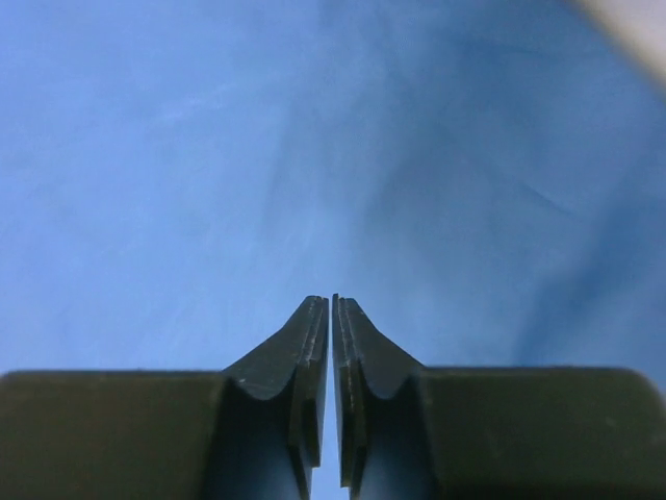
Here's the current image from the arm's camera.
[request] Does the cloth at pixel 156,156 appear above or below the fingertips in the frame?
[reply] above
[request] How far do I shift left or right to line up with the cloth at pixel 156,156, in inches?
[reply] 3 to the left
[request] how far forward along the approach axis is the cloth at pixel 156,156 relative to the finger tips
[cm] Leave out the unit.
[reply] 6
